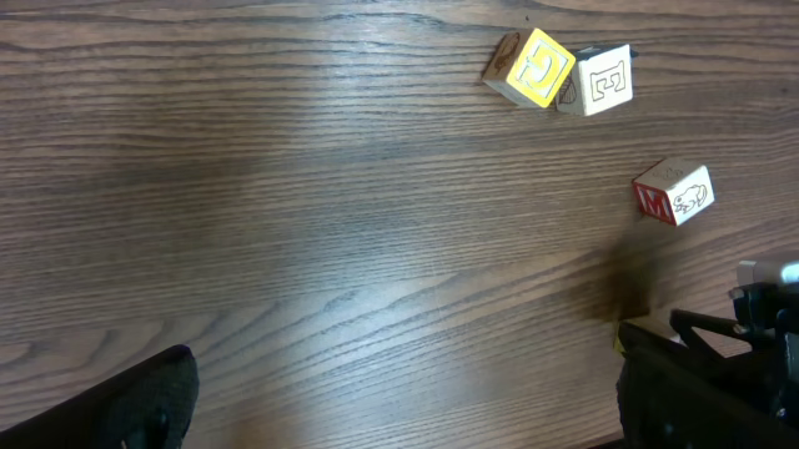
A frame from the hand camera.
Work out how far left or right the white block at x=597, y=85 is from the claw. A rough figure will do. right by 0.11 m
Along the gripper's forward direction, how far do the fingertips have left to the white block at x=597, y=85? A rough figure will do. 0.16 m
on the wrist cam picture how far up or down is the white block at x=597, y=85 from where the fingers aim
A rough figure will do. up by 0.04 m
